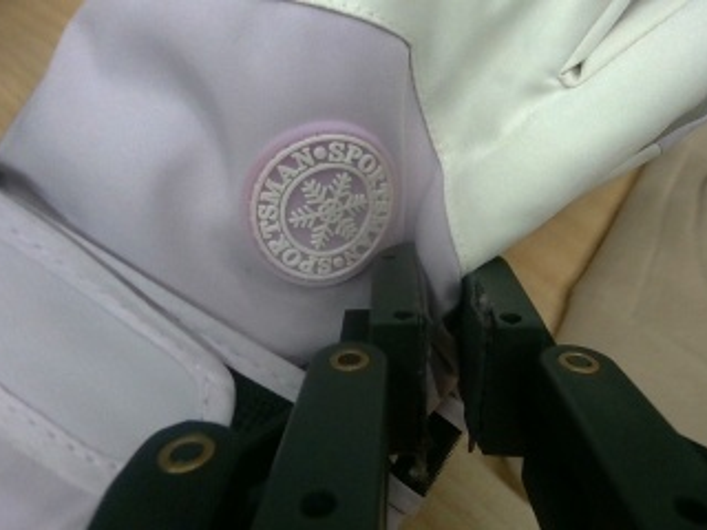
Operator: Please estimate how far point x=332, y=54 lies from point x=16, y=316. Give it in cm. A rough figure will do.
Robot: 7 cm
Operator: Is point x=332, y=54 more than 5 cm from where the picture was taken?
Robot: Yes
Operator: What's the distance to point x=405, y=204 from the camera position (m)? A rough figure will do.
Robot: 0.10 m
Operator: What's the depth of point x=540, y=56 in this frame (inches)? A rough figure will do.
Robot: 3 in
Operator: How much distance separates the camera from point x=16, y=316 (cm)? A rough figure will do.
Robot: 9 cm
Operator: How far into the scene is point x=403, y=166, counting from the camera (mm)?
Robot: 93 mm
